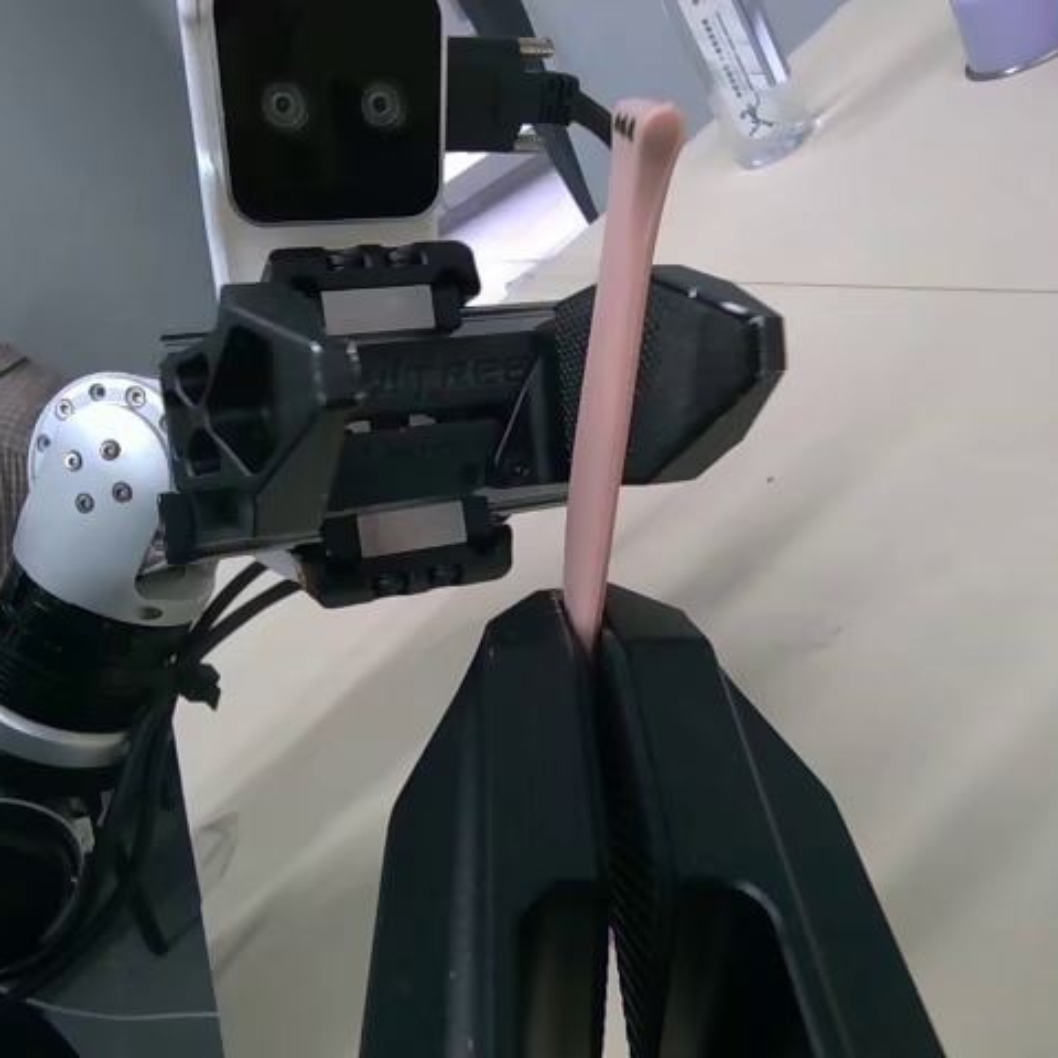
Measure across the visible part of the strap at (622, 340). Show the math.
Real size ~ 4.7 cm
Opposite edges: (586, 646), (652, 101)
Size in pixels = sqrt((652 - 586)**2 + (646 - 101)**2) = 549 px
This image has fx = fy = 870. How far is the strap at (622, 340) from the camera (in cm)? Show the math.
Depth = focal length * real size / size in pixels = 870 * 4.7 / 549 = 7.4 cm
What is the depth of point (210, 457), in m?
0.126
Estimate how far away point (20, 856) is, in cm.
25.5
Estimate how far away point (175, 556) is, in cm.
12.9
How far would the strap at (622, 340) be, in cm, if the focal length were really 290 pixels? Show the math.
Depth = focal length * real size / size in pixels = 290 * 4.7 / 549 = 2.5 cm
